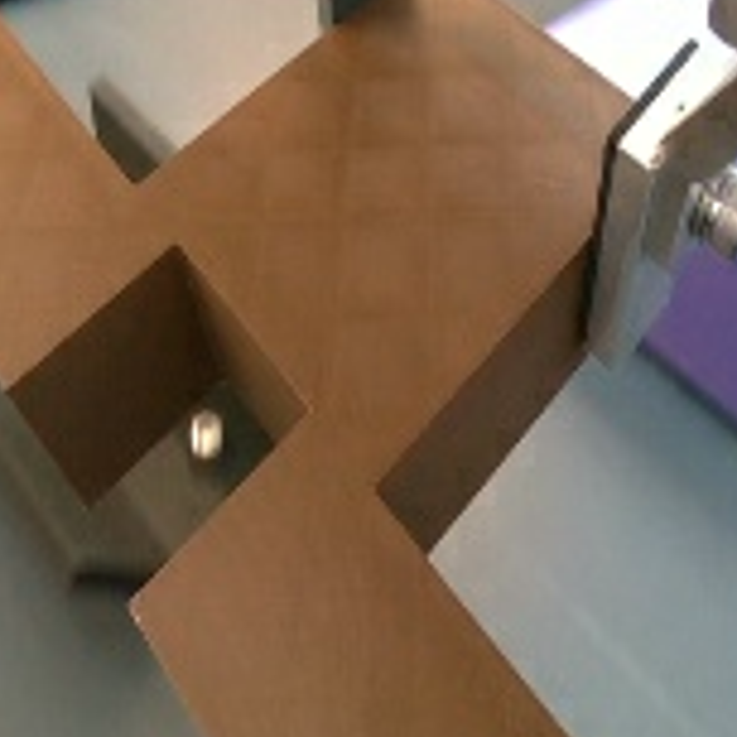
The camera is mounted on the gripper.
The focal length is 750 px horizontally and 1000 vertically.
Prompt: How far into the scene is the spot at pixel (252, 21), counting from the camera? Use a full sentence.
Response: The z-distance from the camera to the spot at pixel (252, 21) is 402 mm.

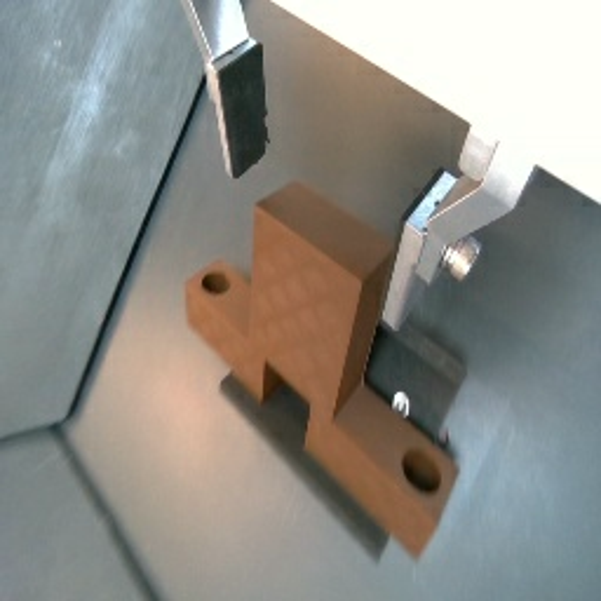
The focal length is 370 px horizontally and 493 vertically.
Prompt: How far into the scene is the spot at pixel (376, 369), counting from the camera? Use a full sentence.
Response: The z-distance from the camera to the spot at pixel (376, 369) is 225 mm.

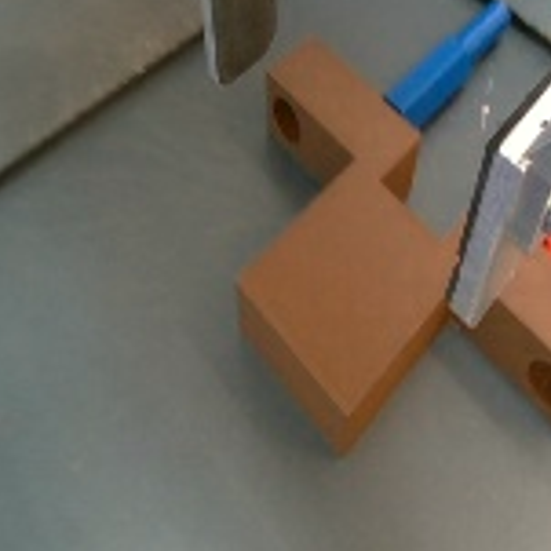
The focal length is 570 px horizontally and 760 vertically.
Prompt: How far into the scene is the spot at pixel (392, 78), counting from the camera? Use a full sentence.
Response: The z-distance from the camera to the spot at pixel (392, 78) is 314 mm.

